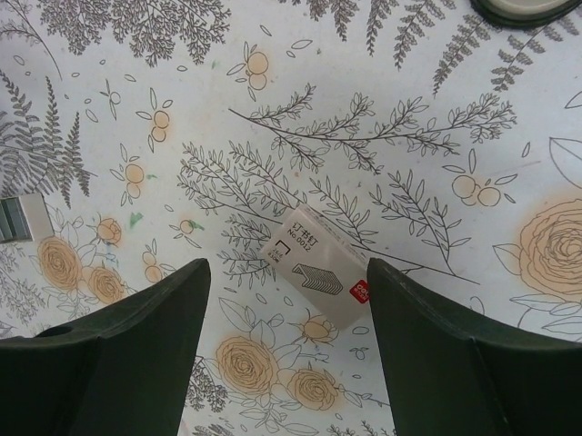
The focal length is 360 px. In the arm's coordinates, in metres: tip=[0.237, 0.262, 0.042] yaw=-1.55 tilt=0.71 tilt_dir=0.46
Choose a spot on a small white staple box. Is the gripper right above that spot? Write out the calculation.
Small white staple box: at (306, 250)
Where the gripper would land: (299, 257)
Error right in the image ≈ 0.003 m
Error up in the image ≈ 0.003 m
Image right, in the arm's axes = (cos(yaw), sin(yaw)) = (cos(-1.55), sin(-1.55)) = (0.021, -1.000)
Image up, in the arm's axes = (-sin(yaw), cos(yaw)) = (1.000, 0.021)
Move = error right × image right + error up × image up = 0.003 × (0.021, -1.000) + 0.003 × (1.000, 0.021) = (0.003, -0.003) m
Target = tip + move = (0.237, 0.262) + (0.003, -0.003) = (0.240, 0.259) m
Distance to move = √(0.003² + (-0.003)²) = 0.004 m
Lined up (within 0.02 m)? 0.004 < 0.02, so yes
